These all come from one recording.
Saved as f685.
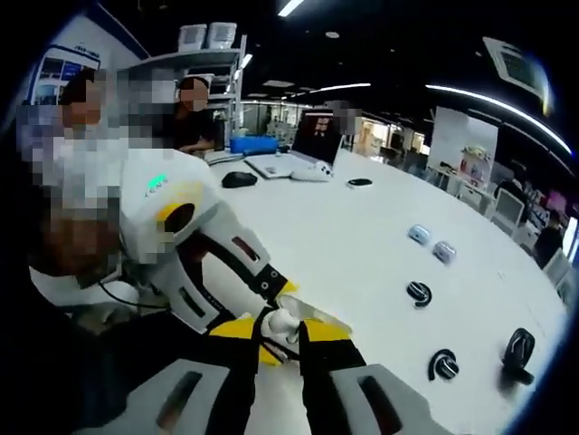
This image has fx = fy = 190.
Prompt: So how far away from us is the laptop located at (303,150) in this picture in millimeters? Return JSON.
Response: {"value_mm": 786}

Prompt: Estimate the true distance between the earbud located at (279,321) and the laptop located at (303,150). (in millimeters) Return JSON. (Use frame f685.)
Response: {"value_mm": 787}

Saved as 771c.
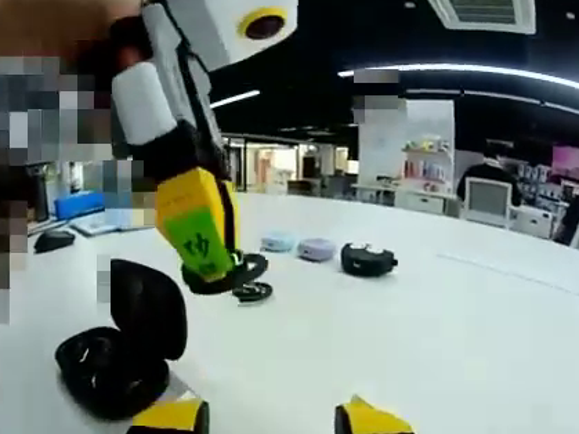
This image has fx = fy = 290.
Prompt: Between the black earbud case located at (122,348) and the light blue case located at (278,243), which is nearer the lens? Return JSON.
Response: {"value": "black earbud case"}

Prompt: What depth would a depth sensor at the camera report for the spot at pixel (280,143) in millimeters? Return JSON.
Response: {"value_mm": 5815}

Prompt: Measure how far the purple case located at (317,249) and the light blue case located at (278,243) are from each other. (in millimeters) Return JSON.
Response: {"value_mm": 68}

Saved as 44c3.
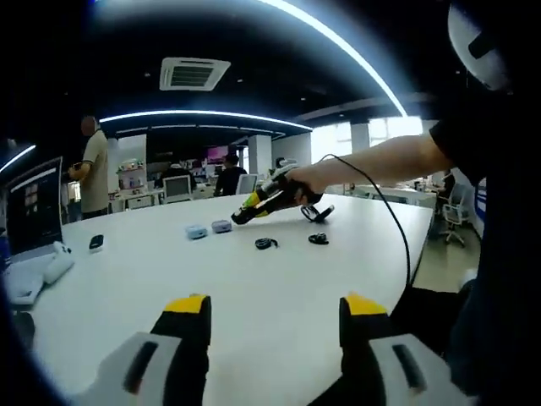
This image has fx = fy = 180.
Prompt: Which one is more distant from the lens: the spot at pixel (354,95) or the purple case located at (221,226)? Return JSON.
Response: {"value": "spot at pixel (354,95)"}

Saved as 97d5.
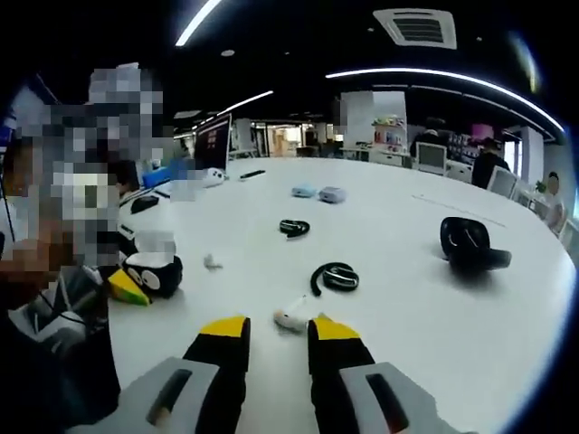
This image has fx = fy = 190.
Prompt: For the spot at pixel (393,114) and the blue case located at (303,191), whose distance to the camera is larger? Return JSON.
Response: {"value": "spot at pixel (393,114)"}

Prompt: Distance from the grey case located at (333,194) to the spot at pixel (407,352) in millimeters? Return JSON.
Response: {"value_mm": 306}

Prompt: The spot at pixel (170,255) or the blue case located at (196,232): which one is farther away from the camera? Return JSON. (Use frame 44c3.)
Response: {"value": "blue case located at (196,232)"}

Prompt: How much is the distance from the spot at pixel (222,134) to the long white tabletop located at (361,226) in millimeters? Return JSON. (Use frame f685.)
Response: {"value_mm": 1091}

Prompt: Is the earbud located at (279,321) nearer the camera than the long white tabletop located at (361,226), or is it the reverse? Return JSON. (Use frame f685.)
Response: {"value": "earbud"}

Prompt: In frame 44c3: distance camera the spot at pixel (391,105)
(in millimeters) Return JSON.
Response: {"value_mm": 3186}

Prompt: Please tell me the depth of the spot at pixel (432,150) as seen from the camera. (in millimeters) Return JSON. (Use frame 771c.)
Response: {"value_mm": 3576}

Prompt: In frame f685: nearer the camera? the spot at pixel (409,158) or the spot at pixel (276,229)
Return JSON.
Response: {"value": "spot at pixel (276,229)"}

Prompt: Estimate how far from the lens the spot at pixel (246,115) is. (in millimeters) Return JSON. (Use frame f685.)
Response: {"value_mm": 4915}

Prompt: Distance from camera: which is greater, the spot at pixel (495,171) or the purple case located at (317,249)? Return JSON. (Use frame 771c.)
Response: {"value": "spot at pixel (495,171)"}

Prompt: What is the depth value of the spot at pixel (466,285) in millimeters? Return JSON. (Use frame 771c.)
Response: {"value_mm": 316}

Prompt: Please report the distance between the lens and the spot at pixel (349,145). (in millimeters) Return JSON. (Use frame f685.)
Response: {"value_mm": 5064}

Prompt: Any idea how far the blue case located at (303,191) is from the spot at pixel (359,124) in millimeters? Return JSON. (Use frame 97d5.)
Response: {"value_mm": 5160}

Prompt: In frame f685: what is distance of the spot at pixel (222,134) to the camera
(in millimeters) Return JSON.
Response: {"value_mm": 1083}

